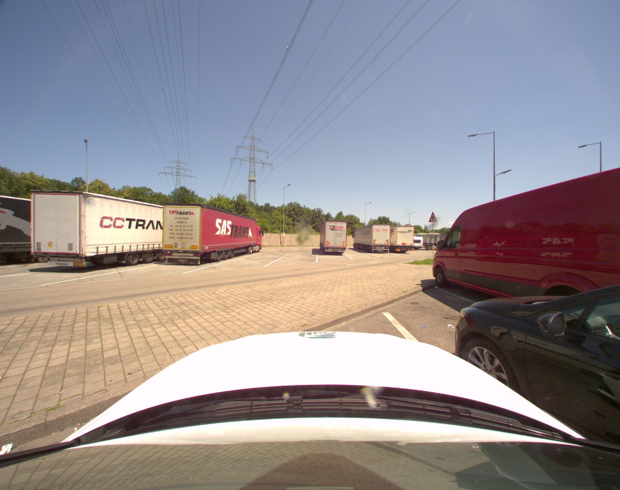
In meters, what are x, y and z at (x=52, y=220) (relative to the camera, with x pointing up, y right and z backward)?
(1.10, -12.90, -11.46)

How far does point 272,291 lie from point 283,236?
4274cm

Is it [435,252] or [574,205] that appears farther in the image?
[435,252]

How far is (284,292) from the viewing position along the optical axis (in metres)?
6.66

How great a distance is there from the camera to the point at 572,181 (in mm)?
3698

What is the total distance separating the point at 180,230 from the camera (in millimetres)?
15097

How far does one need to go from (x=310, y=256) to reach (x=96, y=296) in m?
18.7

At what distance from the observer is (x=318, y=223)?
195 ft

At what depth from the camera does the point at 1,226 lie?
13286 mm

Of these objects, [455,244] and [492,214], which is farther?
[455,244]

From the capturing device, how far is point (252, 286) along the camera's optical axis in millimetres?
7437

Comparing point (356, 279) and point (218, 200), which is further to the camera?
point (218, 200)

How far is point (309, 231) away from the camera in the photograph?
58427 millimetres

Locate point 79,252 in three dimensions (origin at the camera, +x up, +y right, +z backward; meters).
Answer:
(-0.41, -11.36, -11.20)

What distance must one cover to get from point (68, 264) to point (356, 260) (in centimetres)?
1890

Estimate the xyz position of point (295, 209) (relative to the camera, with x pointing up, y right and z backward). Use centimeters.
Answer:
(832, -485, -5807)

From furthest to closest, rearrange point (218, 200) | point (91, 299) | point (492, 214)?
point (218, 200)
point (91, 299)
point (492, 214)

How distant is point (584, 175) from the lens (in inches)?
141

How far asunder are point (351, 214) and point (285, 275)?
66.3 metres

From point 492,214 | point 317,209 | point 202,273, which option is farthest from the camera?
point 317,209

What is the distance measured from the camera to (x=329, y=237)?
26.7m

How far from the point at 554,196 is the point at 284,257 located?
65.0ft

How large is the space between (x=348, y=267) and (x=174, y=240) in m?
11.3
